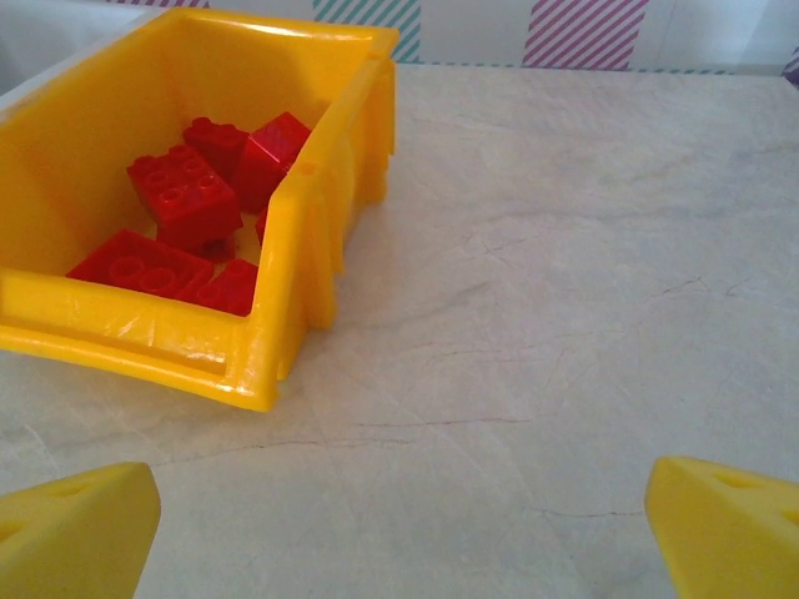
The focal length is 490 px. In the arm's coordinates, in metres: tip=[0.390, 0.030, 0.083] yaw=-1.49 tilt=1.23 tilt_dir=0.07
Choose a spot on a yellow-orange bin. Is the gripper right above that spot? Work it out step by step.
Yellow-orange bin: pixel (226, 68)
Going straight down, the gripper lands at: (397, 587)
Gap right in the picture ~ -0.089 m
Gap up in the picture ~ 0.225 m
Picture right, in the arm's axes = (cos(yaw), sin(yaw)) = (cos(-1.49), sin(-1.49)) = (0.081, -0.997)
Picture up, in the arm's axes = (-sin(yaw), cos(yaw)) = (0.997, 0.081)
Move = gap right * picture right + gap up * picture up = -0.089 * (0.081, -0.997) + 0.225 * (0.997, 0.081) = (0.217, 0.107) m
Target = tip + move = (0.390, 0.030) + (0.217, 0.107) = (0.607, 0.137) m
Distance to move = sqrt(0.217**2 + 0.107**2) = 0.242 m
Lined up (within 0.02 m)? 0.242 >= 0.02, so no
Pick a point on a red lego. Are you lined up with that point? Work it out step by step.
Red lego: pixel (134, 262)
Going straight down, the gripper lands at: (397, 587)
Gap right in the picture ~ -0.108 m
Gap up in the picture ~ 0.112 m
Picture right, in the arm's axes = (cos(yaw), sin(yaw)) = (cos(-1.49), sin(-1.49)) = (0.081, -0.997)
Picture up, in the arm's axes = (-sin(yaw), cos(yaw)) = (0.997, 0.081)
Move = gap right * picture right + gap up * picture up = -0.108 * (0.081, -0.997) + 0.112 * (0.997, 0.081) = (0.103, 0.117) m
Target = tip + move = (0.390, 0.030) + (0.103, 0.117) = (0.493, 0.147) m
Distance to move = sqrt(0.103**2 + 0.117**2) = 0.156 m
Lined up (within 0.02 m)? 0.156 >= 0.02, so no
